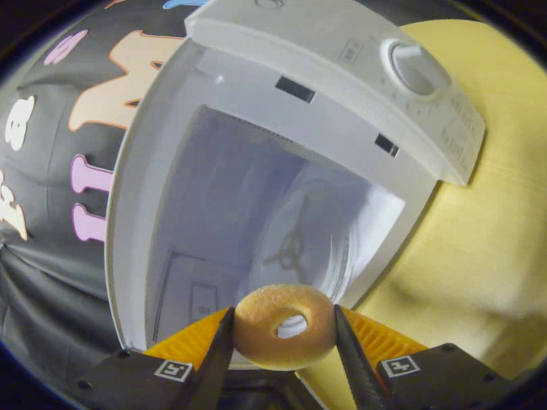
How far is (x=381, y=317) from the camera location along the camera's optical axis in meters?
0.174

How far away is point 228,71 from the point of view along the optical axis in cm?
9.1

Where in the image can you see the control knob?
(415, 66)

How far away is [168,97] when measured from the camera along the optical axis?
0.088m

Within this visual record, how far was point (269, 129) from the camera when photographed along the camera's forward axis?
11.5 cm

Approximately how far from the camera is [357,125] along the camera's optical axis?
0.126 metres

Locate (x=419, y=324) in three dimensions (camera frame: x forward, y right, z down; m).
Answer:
(0.133, 0.132, 0.120)

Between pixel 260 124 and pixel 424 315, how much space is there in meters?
0.216

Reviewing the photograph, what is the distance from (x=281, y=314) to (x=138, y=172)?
0.400 feet

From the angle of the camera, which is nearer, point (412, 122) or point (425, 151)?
point (412, 122)

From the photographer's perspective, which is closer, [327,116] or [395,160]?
[327,116]

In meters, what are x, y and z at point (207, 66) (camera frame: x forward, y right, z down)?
(0.086, -0.035, -0.082)

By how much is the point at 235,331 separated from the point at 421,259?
0.593ft

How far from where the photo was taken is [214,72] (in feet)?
0.292

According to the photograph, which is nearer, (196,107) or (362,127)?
(196,107)

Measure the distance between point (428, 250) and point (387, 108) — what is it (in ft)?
0.503

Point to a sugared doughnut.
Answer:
[284,324]

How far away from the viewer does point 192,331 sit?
0.094 meters

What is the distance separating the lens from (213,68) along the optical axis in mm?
88
